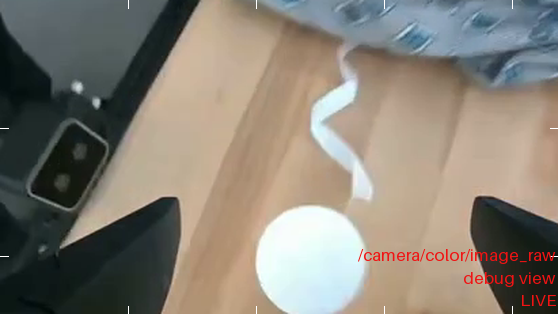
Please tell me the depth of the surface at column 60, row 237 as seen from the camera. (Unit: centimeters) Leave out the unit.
25.7
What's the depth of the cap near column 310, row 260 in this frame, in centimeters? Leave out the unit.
20.5
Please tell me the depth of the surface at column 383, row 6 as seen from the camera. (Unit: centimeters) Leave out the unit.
24.6
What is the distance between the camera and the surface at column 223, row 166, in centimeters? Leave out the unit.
26.5
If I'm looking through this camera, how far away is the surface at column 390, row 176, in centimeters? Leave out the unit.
25.6
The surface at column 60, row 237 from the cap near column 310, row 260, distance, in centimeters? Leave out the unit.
14.9
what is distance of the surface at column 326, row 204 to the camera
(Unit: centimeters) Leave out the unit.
25.3
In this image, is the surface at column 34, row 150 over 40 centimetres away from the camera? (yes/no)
no
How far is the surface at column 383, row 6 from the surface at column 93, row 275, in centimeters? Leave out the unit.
22.3
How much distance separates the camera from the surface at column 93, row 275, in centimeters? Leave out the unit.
6.8
